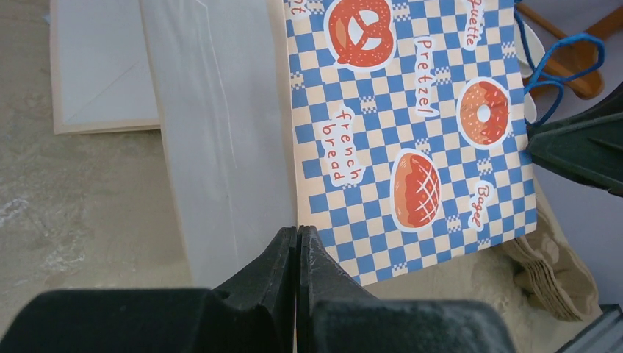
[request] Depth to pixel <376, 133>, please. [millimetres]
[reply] Around 216 mm.
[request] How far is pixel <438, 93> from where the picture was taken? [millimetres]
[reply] Around 223 mm.
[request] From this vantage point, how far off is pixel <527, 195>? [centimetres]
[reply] Around 24.1 cm.
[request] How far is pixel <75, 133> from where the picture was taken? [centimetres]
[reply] Around 32.5 cm.
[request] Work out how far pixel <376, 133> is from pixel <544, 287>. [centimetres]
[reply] Around 46.3 cm.
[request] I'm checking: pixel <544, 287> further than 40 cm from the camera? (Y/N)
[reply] Y.
